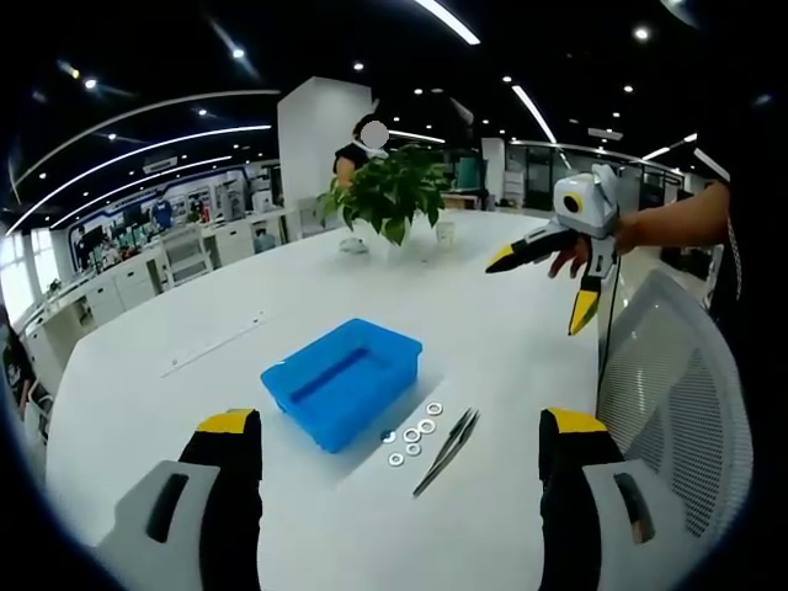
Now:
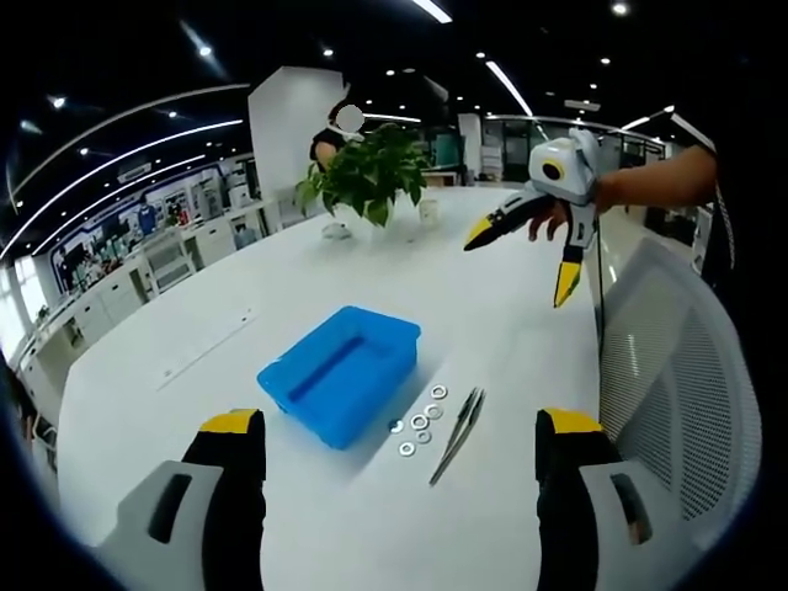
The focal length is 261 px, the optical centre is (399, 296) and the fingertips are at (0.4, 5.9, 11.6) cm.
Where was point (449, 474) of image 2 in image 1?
[436, 487]
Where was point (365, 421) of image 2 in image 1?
[359, 429]
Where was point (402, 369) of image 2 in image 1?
[400, 383]
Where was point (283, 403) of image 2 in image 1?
[284, 403]
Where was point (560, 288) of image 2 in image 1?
[576, 316]
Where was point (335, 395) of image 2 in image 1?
[334, 402]
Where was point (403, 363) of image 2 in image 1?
[402, 377]
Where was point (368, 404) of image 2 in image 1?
[364, 412]
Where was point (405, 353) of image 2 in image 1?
[405, 368]
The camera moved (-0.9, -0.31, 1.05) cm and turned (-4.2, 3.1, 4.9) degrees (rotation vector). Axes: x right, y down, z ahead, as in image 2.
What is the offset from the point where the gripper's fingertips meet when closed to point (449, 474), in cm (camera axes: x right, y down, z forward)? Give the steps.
In image 1: (436, 487)
Lens distortion: too large to triangulate
Depth by eye ~ 19.2 cm
Right of the camera ~ 4.5 cm
Down from the camera ~ 16.0 cm
Offset = (right, down, depth) - fingertips = (4.5, 16.0, 19.2) - (0.4, 5.9, 11.6) = (4.1, 10.1, 7.6) cm
Would closing now pinch that exact spot? no
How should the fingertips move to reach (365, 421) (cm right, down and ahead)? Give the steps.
In image 1: (359, 429)
Lens distortion: too large to triangulate
Depth by eye ~ 24.5 cm
Right of the camera ~ -3.6 cm
Down from the camera ~ 12.9 cm
Offset = (right, down, depth) - fingertips = (-3.6, 12.9, 24.5) - (0.4, 5.9, 11.6) = (-4.0, 7.0, 12.9) cm
Would closing now pinch that exact spot? no
